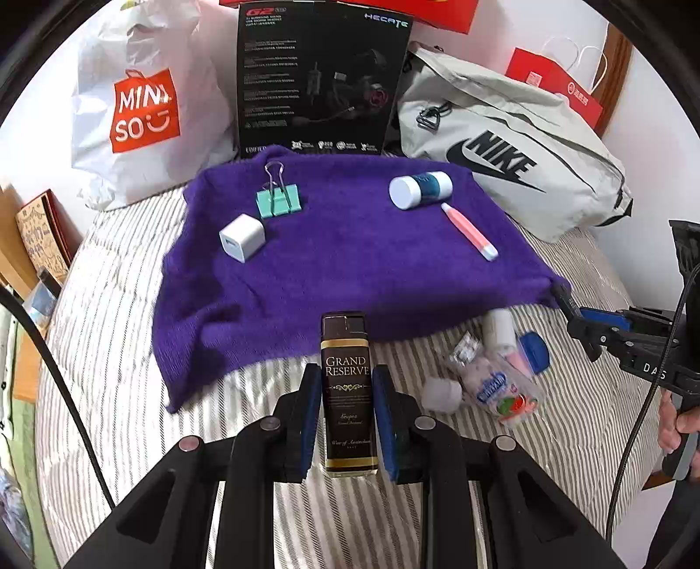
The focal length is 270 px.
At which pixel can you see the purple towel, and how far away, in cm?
[350,262], 23.0 cm

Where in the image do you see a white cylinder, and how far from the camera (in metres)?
(499, 328), 0.188 metres

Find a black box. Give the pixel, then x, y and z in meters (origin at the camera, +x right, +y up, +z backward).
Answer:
(320,79), at (-0.032, 0.276, -0.243)

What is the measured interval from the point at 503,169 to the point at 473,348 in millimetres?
264

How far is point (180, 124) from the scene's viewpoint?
0.194 m

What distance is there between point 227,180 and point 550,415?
391 millimetres

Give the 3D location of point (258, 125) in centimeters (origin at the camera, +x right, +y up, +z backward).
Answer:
(-11.5, 23.3, -28.2)

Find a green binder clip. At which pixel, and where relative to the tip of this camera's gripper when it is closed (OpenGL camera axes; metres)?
[278,201], offset (-0.066, 0.135, -0.114)

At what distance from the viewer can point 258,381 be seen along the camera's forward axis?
6.66 inches

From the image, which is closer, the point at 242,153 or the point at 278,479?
the point at 278,479

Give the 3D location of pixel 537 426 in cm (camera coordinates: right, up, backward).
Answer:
(16.0, -10.3, -16.6)

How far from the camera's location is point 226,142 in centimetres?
28.7

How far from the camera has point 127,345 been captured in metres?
0.164

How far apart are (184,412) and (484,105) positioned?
1.574ft

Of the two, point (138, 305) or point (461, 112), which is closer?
point (138, 305)

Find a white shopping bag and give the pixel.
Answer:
[131,109]

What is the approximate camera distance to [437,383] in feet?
0.537

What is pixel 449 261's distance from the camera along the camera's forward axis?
0.813 ft

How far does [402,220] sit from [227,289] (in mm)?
187

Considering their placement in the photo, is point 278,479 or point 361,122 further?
point 361,122

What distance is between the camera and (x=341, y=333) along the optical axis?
0.418 feet

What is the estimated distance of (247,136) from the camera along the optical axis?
0.954 feet

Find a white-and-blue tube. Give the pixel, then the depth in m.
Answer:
(420, 188), 0.262 m
